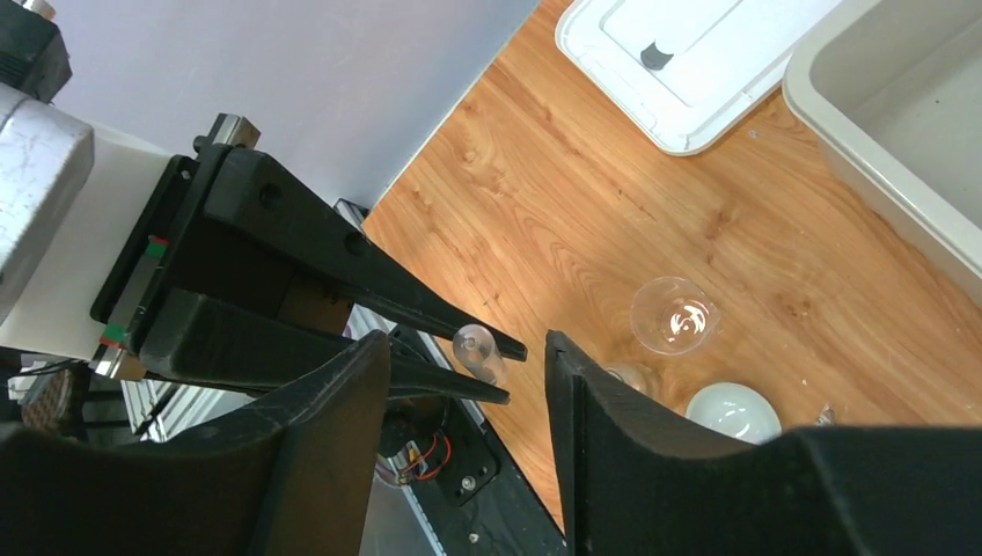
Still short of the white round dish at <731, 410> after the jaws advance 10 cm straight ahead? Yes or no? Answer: no
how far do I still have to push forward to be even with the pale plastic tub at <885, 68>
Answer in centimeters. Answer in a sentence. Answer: The forward offset of the pale plastic tub at <885, 68> from the gripper's fingertips along the approach axis is 22.4 cm.
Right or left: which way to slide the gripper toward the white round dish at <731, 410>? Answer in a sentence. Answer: Relative to the end effector, the white round dish at <731, 410> falls on the right.
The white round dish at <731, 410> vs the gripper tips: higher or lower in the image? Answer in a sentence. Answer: The white round dish at <731, 410> is lower in the image.
